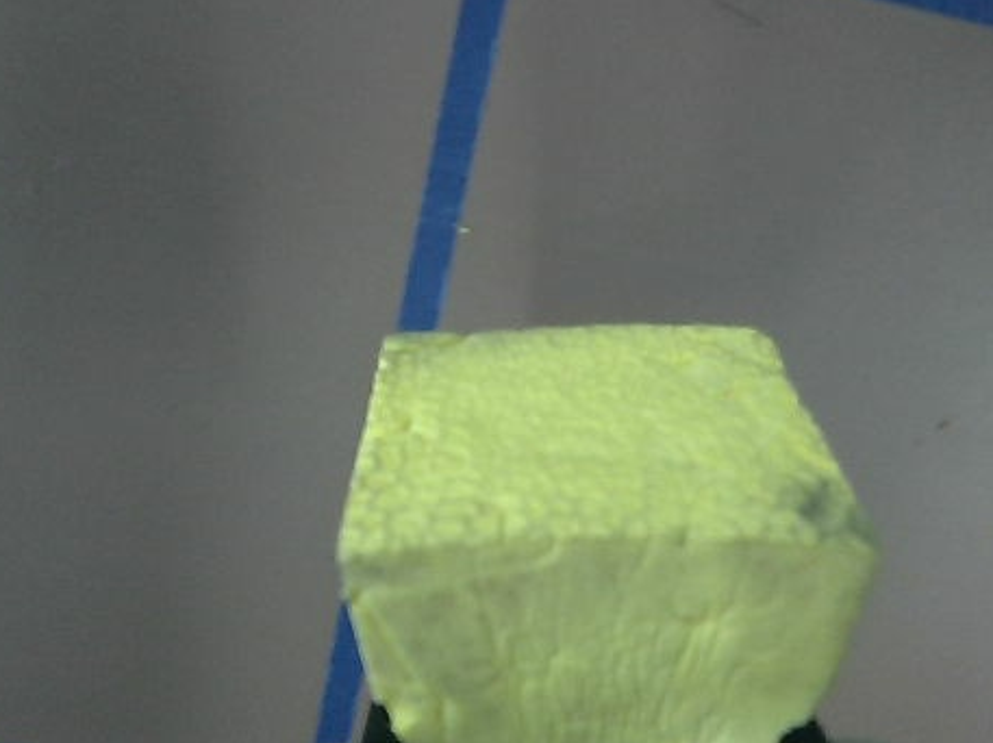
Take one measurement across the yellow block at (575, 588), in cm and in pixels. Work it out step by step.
Physical size ≈ 6.2 cm
Endpoints: (342, 588), (868, 588)
Size in the image = 868 - 342 = 526 px
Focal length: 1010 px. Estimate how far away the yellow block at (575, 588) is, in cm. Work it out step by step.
Depth = focal length × physical size / size in the image = 1010 × 6.2 / 526 = 11.9 cm
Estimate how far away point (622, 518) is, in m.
0.117
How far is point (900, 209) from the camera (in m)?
0.259
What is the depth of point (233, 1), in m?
0.218
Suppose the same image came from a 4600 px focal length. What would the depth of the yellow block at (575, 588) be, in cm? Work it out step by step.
Depth = focal length × physical size / size in the image = 4600 × 6.2 / 526 = 54.2 cm
